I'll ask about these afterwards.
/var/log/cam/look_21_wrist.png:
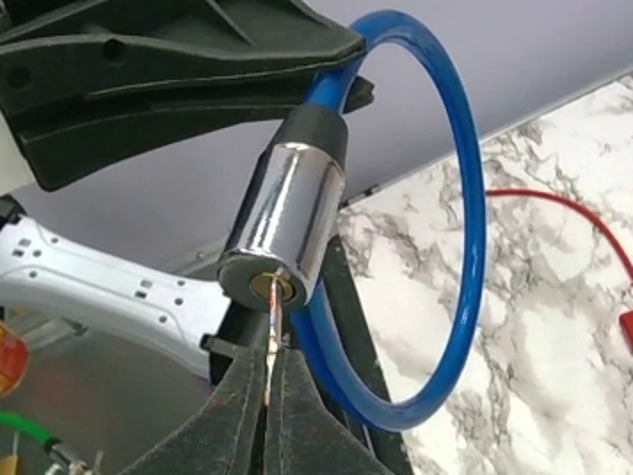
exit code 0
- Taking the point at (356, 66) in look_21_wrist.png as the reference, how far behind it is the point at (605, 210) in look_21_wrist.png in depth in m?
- 0.410 m
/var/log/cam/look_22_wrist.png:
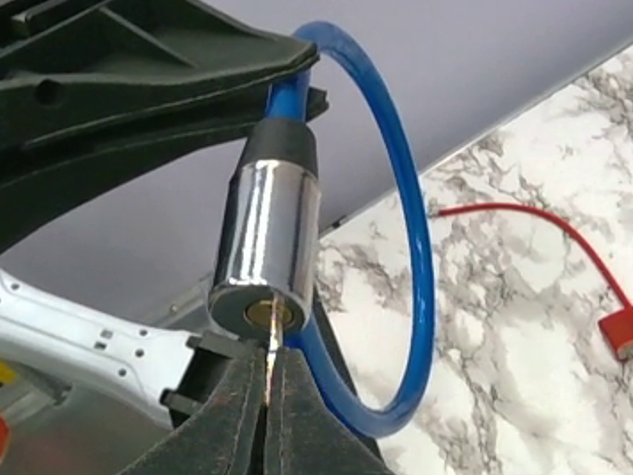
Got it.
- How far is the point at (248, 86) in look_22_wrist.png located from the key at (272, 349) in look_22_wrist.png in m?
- 0.098 m
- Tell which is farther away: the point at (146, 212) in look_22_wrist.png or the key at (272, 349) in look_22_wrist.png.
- the point at (146, 212) in look_22_wrist.png
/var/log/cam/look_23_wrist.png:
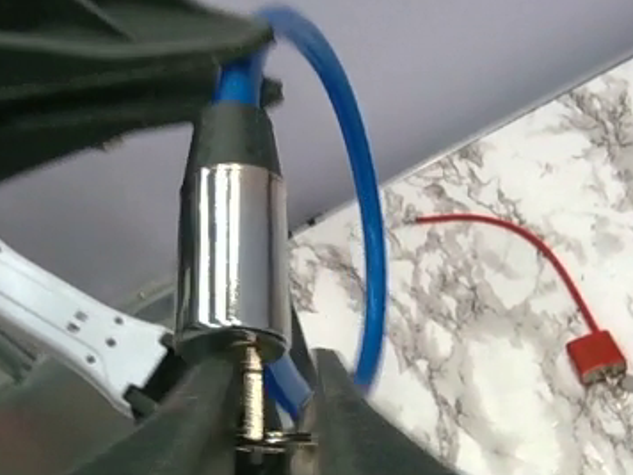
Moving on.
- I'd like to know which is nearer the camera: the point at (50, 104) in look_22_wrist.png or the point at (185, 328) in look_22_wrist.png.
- the point at (50, 104) in look_22_wrist.png
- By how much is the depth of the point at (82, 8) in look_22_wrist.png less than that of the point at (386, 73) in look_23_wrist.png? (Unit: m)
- 0.487 m
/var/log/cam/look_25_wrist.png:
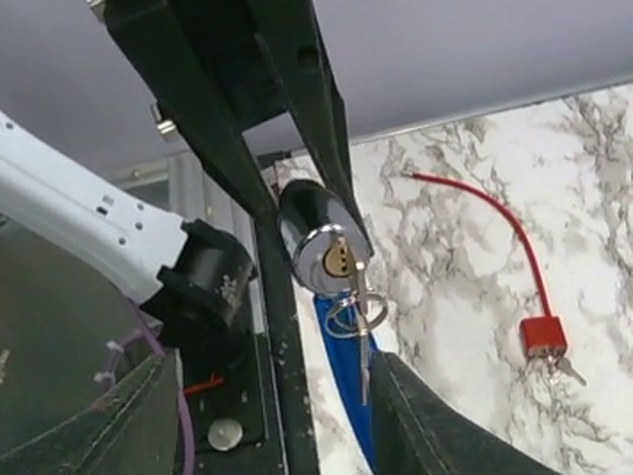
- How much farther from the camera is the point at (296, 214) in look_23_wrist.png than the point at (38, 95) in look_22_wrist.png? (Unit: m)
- 0.596 m
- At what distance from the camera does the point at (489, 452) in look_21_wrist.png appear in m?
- 0.528 m
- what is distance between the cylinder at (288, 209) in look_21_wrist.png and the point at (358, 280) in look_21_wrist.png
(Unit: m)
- 0.540 m
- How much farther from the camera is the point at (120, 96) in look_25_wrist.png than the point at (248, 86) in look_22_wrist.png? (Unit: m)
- 0.565 m
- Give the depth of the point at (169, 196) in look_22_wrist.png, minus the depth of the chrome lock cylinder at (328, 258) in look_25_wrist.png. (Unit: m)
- 0.535 m
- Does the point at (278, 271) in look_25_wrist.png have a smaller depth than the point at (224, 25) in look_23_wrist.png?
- no
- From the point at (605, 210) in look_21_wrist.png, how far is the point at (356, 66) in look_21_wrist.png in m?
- 0.480 m
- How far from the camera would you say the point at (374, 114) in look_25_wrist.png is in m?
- 0.844 m
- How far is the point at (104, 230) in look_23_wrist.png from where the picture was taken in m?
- 0.761 m
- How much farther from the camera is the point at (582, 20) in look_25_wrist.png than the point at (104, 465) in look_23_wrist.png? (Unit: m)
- 0.705 m
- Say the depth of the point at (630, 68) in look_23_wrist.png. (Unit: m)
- 0.718 m
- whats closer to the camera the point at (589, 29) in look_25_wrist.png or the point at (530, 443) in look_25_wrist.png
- the point at (530, 443) in look_25_wrist.png
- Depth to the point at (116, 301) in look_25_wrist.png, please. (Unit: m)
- 0.714 m
